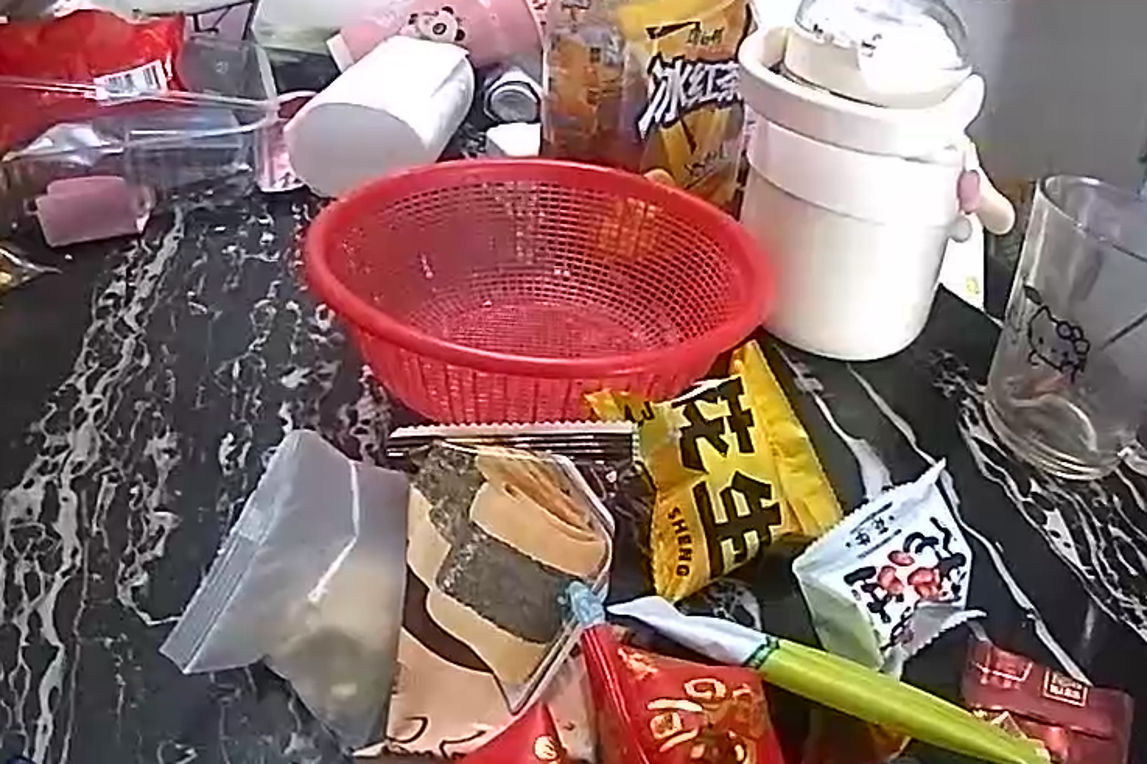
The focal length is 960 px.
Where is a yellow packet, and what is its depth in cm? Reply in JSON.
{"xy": [740, 487], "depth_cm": 29.3}
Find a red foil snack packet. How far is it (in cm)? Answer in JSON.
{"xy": [688, 739], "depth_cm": 20.7}
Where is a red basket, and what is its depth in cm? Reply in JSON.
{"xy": [498, 290], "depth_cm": 43.8}
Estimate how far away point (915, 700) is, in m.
0.219
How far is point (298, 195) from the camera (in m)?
0.527
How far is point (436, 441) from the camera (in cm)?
26.4
